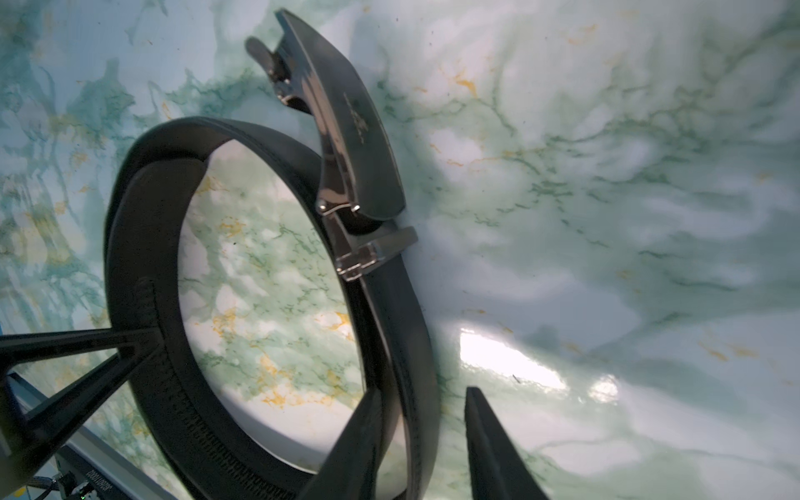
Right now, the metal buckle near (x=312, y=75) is 106 millimeters from the gripper tips.
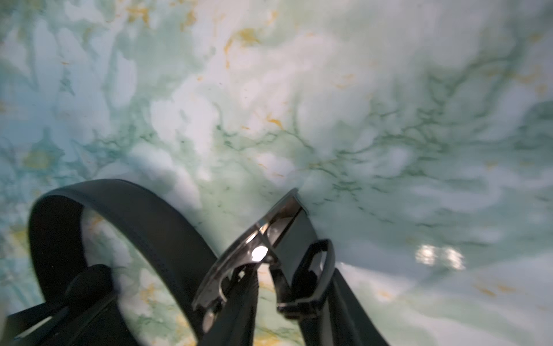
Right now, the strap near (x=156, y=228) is 88 millimeters from the gripper tips.
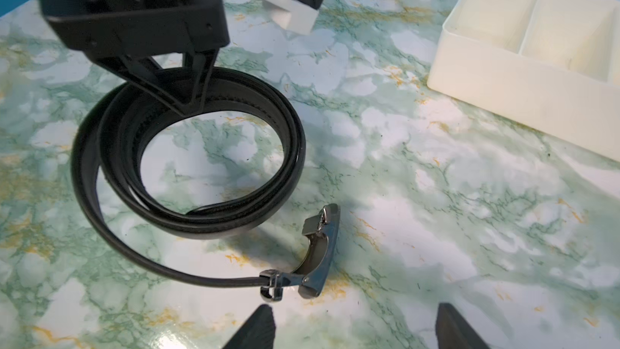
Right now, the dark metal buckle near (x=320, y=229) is 109 millimeters from the gripper tips.
